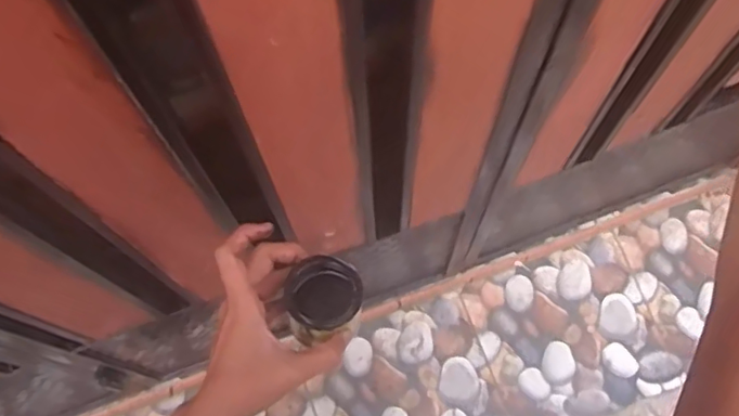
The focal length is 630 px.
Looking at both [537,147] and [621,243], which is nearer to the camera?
[537,147]

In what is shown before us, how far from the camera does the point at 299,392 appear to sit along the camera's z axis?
4.794 ft

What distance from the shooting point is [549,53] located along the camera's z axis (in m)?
0.648

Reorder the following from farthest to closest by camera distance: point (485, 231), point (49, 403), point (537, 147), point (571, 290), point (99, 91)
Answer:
point (571, 290), point (49, 403), point (485, 231), point (537, 147), point (99, 91)

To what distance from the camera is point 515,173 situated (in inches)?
37.51

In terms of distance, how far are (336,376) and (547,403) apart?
1.610 feet

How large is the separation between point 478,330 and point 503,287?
11.7cm

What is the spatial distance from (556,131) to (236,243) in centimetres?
54.7

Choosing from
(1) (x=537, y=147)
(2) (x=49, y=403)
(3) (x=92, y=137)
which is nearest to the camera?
(3) (x=92, y=137)

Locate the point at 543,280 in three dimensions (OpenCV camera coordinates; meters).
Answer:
(0.412, 0.171, 1.503)

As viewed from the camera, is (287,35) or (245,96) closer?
(287,35)

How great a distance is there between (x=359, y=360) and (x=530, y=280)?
446 mm

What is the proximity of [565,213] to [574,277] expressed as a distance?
0.716 feet

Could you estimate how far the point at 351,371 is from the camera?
4.773ft

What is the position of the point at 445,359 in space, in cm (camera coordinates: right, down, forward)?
(17.7, 35.0, 147.1)

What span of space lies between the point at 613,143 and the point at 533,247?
1.669 feet

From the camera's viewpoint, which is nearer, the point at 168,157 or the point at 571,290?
the point at 168,157

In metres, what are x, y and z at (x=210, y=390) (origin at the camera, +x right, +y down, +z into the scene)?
(-0.111, 0.127, 0.442)

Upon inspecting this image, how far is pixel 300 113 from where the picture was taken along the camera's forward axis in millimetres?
595

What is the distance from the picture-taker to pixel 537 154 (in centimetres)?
91.4

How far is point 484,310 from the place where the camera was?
1485mm

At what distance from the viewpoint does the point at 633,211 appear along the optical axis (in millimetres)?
1497

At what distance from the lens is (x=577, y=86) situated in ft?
2.469
